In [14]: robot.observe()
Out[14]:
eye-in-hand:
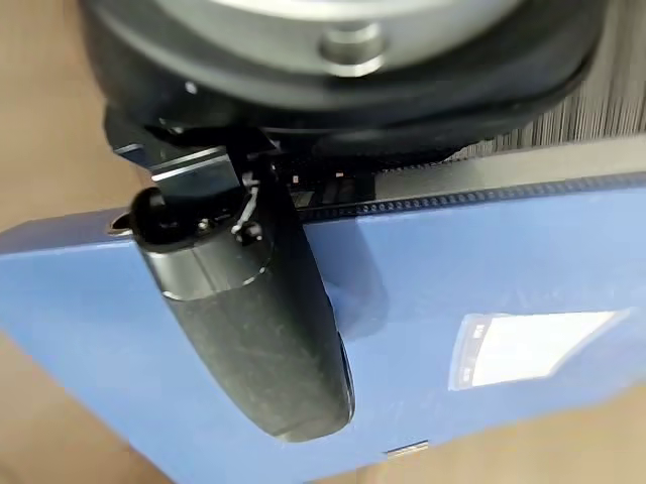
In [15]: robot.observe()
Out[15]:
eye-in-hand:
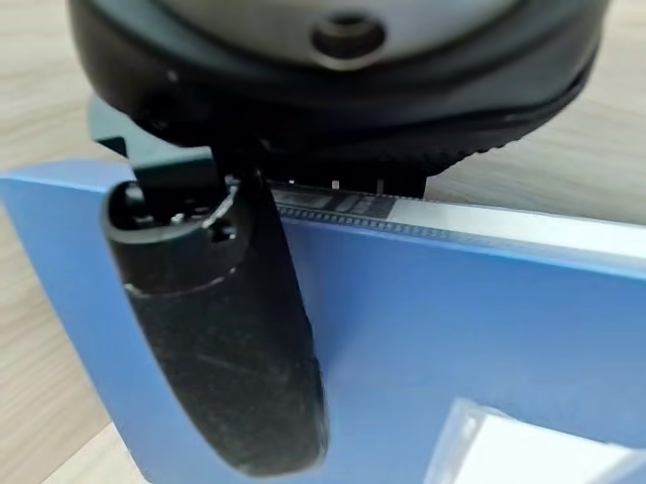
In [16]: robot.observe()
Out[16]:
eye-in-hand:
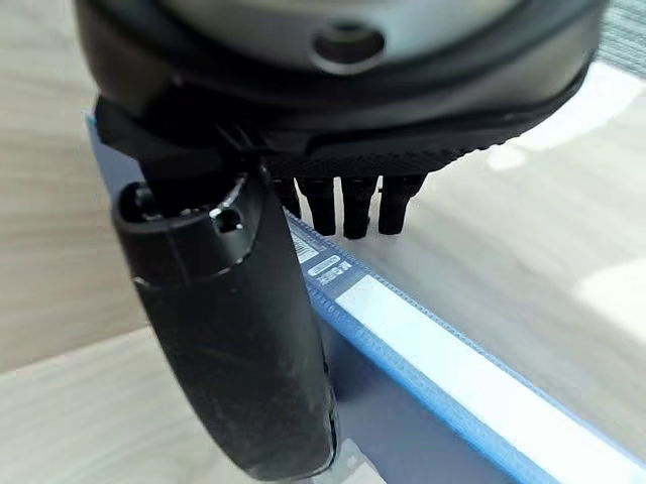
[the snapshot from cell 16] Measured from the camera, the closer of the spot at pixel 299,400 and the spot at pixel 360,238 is the spot at pixel 299,400.
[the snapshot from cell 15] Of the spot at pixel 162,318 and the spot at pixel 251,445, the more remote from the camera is the spot at pixel 251,445.
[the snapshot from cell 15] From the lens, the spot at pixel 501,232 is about 8.5 centimetres away.
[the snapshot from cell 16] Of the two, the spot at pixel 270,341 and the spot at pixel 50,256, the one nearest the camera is the spot at pixel 270,341.
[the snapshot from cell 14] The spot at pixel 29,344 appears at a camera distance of 11.5 centimetres.
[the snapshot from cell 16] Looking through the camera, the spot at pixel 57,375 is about 23.4 centimetres away.
